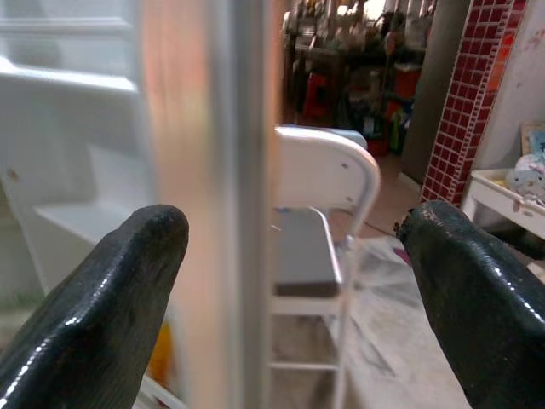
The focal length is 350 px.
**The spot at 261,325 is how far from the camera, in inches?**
About 16.5 in.

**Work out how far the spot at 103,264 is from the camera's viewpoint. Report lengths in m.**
About 0.067 m.

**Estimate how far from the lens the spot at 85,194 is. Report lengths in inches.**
About 20.8 in.

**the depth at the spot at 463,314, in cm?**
About 7.2 cm.

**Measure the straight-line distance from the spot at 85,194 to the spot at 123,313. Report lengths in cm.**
About 53.2 cm.

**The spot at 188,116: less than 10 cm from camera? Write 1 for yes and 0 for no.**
0

